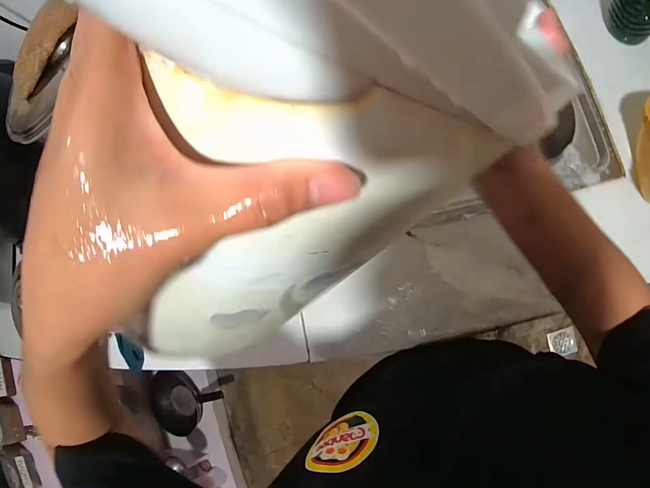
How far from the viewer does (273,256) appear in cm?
16.3

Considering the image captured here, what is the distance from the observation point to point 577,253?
0.793 ft

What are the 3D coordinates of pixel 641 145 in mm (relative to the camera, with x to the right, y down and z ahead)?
(380, -110, 343)

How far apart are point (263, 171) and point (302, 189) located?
0.48 inches

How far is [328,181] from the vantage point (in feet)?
0.365

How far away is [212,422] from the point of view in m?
1.383

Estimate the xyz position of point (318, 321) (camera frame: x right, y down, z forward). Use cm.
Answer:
(-1.0, 10.1, 49.5)

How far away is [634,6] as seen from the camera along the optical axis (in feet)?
0.996

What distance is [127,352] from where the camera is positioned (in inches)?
23.35

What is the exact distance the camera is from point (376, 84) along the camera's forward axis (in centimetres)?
8.9

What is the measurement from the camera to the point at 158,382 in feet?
4.794

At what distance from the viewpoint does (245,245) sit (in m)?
0.155

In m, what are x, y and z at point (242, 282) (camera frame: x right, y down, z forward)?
(-0.040, 0.019, 0.183)
